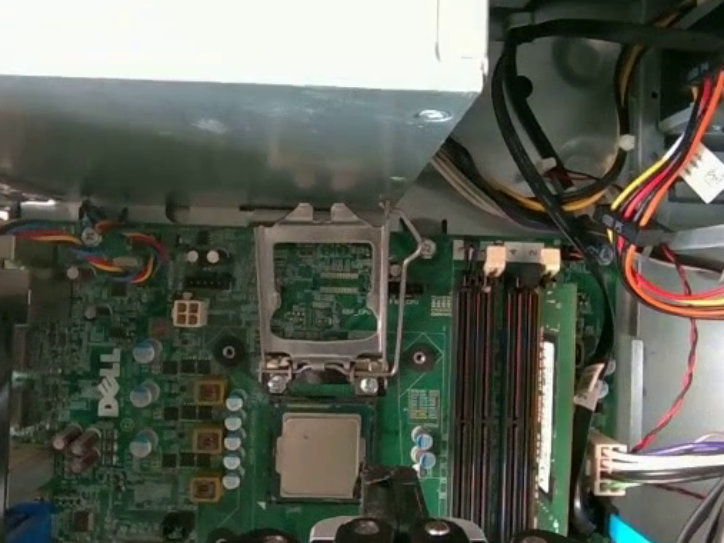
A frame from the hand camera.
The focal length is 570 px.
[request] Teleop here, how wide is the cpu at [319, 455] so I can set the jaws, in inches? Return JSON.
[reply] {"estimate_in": 1.3}
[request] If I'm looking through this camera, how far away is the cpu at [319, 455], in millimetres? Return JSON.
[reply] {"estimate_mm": 218}
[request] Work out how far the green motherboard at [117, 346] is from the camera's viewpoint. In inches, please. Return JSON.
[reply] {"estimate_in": 8.8}
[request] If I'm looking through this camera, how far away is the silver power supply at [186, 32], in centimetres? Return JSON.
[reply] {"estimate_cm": 8.5}
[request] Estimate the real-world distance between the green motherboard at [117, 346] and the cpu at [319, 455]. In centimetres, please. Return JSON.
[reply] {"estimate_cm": 9.0}
